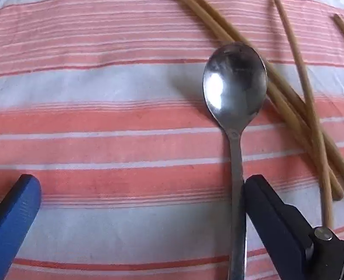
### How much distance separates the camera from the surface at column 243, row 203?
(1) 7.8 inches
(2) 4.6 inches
(2) 4.6 inches

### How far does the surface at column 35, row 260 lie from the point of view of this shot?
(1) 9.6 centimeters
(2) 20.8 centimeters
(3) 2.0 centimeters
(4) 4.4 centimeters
(1) 9.6 centimeters

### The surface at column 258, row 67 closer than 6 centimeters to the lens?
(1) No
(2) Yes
(1) No

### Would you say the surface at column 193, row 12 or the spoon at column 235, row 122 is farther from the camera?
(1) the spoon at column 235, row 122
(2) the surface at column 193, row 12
(2) the surface at column 193, row 12

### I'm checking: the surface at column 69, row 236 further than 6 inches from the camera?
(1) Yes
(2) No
(2) No

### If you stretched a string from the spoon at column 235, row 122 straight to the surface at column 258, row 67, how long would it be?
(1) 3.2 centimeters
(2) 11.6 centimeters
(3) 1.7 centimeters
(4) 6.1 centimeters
(1) 3.2 centimeters

